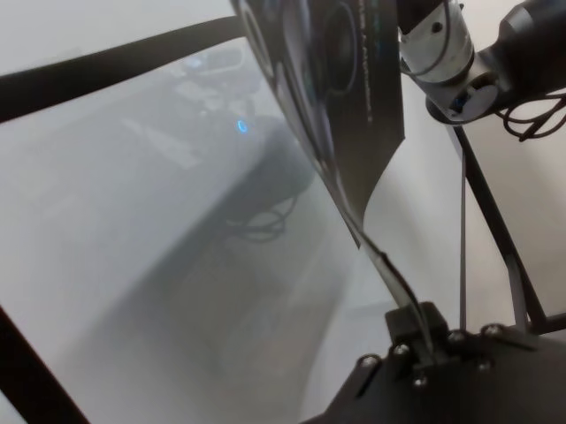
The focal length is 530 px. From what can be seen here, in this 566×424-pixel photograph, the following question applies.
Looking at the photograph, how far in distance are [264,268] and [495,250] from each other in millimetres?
1248

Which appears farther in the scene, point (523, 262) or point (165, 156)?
point (523, 262)

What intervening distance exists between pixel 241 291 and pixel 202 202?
6.1 cm

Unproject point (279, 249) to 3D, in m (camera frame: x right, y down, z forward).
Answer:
(-0.008, 0.020, 0.395)

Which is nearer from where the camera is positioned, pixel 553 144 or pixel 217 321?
pixel 217 321

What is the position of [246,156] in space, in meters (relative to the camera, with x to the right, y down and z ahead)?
(-0.032, -0.049, 0.397)

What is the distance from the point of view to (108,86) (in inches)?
11.32

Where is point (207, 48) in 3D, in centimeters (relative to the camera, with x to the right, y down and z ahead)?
(-6.0, -12.8, 39.2)

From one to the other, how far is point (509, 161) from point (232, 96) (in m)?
1.262

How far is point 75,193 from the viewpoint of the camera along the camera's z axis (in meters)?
0.246

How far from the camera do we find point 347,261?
1.628 ft

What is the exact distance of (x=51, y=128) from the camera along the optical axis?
0.807 feet

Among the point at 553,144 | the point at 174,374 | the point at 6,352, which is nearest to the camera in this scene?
the point at 6,352

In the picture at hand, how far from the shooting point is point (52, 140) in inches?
9.62

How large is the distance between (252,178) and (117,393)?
202mm

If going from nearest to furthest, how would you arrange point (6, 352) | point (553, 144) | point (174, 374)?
1. point (6, 352)
2. point (174, 374)
3. point (553, 144)

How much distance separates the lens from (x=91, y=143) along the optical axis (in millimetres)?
265

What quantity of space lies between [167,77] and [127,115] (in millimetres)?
56

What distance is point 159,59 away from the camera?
33.4 centimetres

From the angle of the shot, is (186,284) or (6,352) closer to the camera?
(6,352)

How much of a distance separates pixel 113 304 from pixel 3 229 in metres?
0.058

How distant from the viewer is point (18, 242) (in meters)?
0.213

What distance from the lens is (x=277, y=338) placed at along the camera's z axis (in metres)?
0.352
